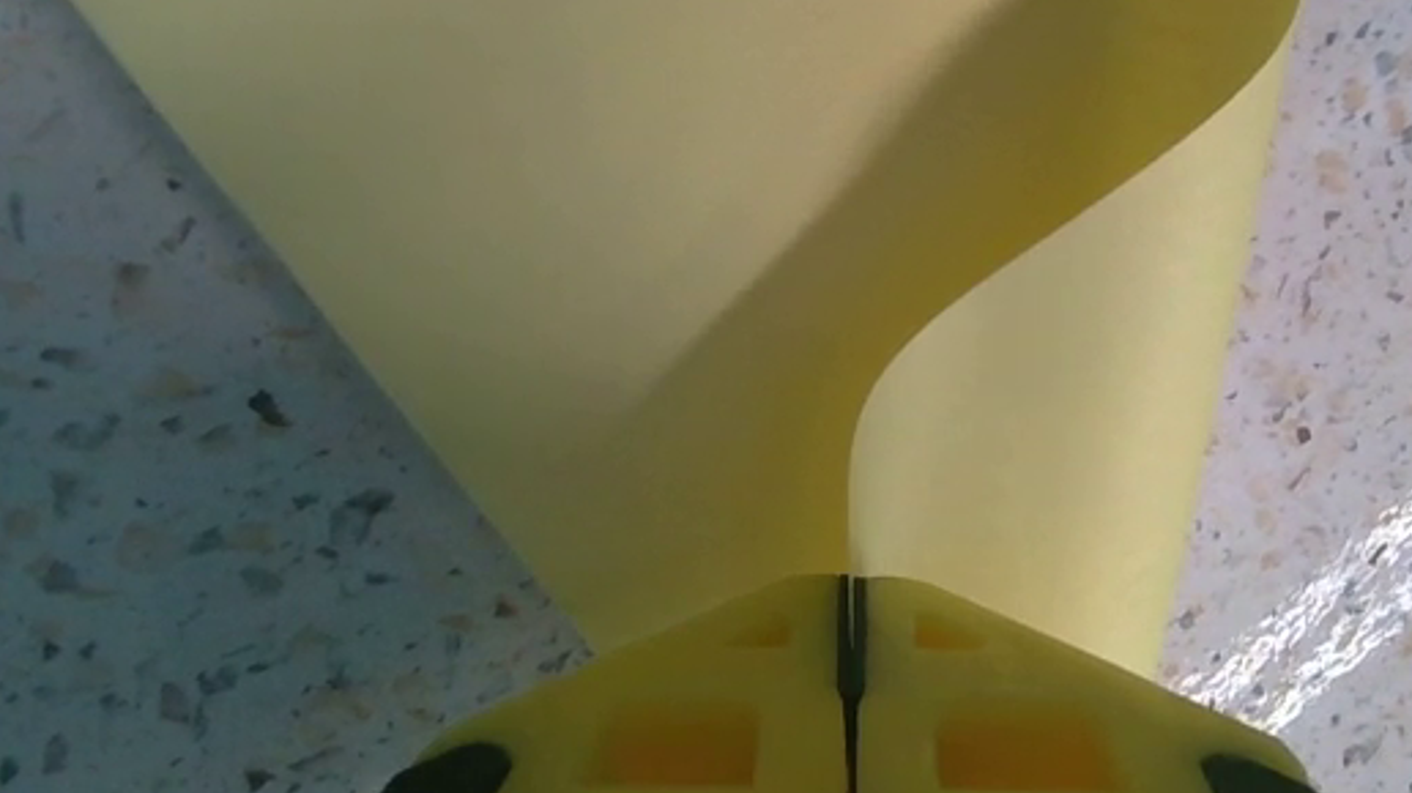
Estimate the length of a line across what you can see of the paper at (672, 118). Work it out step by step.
Actual size: about 10.3 cm
Edge pixels: (152, 97), (1265, 143)
Size in pixels = sqrt((1265 - 152)^2 + (143 - 97)^2) = 1114 px
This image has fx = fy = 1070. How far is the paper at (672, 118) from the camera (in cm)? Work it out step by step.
Depth = focal length * actual size / size in pixels = 1070 * 10.3 / 1114 = 9.9 cm
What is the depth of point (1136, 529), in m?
0.109
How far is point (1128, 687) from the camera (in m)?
0.069
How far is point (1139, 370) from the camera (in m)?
0.104
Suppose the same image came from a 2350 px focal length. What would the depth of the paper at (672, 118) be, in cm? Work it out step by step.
Depth = focal length * actual size / size in pixels = 2350 * 10.3 / 1114 = 21.7 cm
